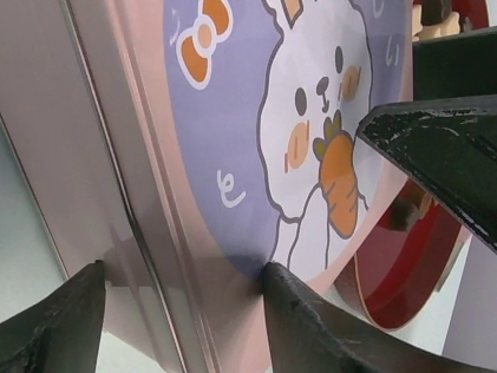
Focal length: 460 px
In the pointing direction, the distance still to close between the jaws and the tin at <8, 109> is 3.0 centimeters.
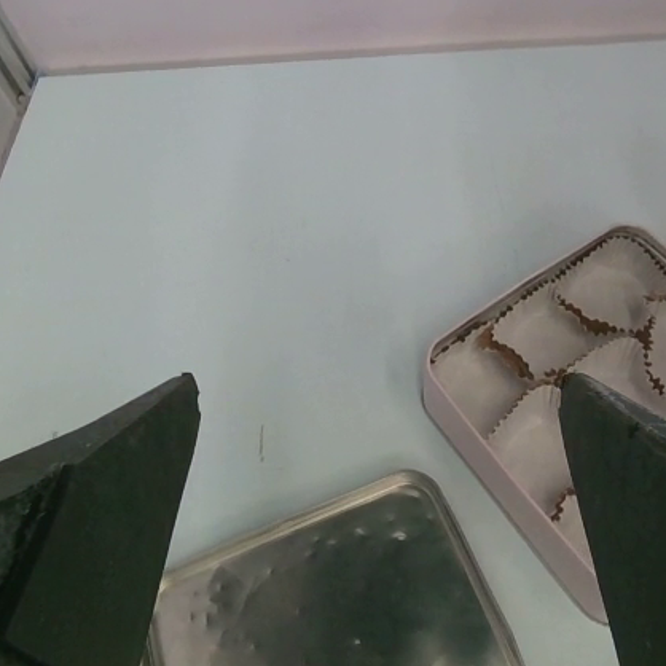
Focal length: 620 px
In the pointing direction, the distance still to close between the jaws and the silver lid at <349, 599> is 1.6 centimeters.
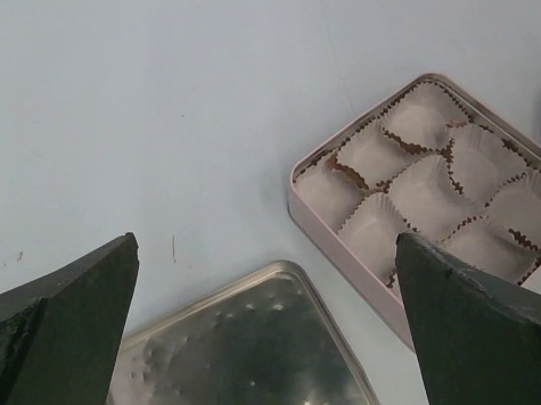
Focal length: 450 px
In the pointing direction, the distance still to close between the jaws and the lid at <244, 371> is 2.8 centimeters.
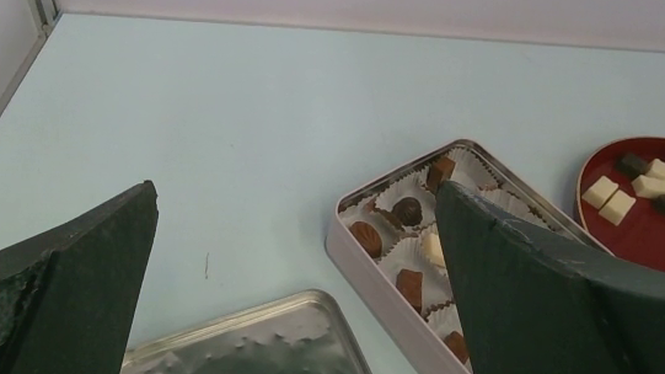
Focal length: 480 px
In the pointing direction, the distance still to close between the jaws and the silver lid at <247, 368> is 1.3 centimeters.
